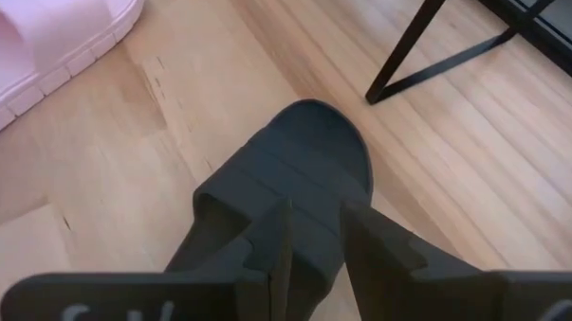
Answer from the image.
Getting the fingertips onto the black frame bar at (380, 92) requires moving 2.7 in right, 0.4 in up and 6.9 in forward.
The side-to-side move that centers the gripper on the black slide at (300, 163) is 0.2 in left.
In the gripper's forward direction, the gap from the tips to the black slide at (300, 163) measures 2.9 in.
